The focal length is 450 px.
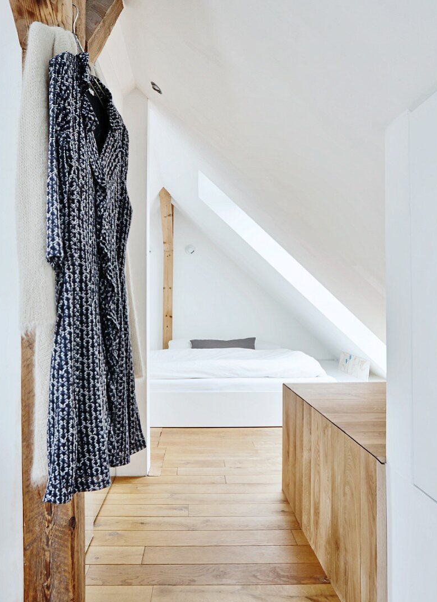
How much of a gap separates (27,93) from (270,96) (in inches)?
31.3

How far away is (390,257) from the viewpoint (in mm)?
1128

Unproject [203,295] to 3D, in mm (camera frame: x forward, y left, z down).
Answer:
(5809, 190, -72)

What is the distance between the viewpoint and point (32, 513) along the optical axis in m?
1.20

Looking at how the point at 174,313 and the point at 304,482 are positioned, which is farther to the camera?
the point at 174,313

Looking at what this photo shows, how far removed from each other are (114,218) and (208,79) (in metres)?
0.89

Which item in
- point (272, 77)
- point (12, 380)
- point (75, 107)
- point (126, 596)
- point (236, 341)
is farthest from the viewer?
point (236, 341)

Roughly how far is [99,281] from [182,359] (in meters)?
3.27

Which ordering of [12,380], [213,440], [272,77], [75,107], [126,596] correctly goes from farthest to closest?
[213,440]
[126,596]
[272,77]
[12,380]
[75,107]

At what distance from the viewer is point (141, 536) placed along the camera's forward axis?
2046mm

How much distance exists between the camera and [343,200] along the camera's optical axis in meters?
1.55

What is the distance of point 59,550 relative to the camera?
1287 millimetres

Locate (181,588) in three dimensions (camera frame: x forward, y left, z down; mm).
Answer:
(1668, 134, 1053)

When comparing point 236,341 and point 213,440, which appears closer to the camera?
point 213,440

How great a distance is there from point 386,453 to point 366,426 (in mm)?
382

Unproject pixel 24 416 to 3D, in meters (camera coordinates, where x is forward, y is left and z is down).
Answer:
(1.14, 0.49, 0.29)

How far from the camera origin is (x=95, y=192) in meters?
1.07

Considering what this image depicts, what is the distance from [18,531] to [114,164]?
973mm

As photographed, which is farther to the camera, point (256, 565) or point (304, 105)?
point (256, 565)

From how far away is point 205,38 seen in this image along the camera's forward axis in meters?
1.52

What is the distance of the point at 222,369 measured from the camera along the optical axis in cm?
386

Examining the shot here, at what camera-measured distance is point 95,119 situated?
1.04m

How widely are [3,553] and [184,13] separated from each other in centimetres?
166
